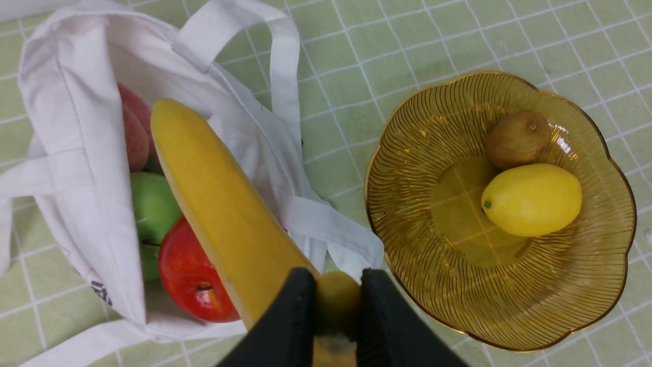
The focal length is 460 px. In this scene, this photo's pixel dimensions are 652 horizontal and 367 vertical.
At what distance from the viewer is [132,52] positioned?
1.126 ft

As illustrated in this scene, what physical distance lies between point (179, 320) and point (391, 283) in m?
0.243

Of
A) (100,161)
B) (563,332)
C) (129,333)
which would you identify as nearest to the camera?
(100,161)

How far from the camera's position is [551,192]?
0.383m

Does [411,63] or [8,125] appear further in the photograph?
[411,63]

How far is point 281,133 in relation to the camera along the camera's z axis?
1.262 ft

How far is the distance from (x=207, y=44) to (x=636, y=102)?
17.99 inches

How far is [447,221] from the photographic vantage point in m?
0.431

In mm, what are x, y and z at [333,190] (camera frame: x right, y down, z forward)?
(5, 1, 425)

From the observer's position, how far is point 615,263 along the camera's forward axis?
41.4cm

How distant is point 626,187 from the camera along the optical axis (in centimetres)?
42.9

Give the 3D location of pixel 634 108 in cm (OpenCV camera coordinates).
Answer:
(33.3, -8.7, 50.1)

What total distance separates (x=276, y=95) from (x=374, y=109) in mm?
108

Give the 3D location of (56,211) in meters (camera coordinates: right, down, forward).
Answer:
(-0.194, 0.016, 0.330)

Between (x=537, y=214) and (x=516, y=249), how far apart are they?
6.4 centimetres

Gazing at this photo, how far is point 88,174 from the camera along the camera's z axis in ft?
0.967

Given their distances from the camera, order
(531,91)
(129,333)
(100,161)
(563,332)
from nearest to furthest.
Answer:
(100,161) < (129,333) < (563,332) < (531,91)

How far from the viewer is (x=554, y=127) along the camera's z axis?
442 mm

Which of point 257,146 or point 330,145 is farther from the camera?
point 330,145

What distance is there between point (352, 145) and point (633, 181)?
0.295 m

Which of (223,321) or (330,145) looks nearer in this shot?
(223,321)

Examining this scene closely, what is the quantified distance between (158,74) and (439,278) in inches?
11.60

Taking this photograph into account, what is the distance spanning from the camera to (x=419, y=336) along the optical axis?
8.3cm
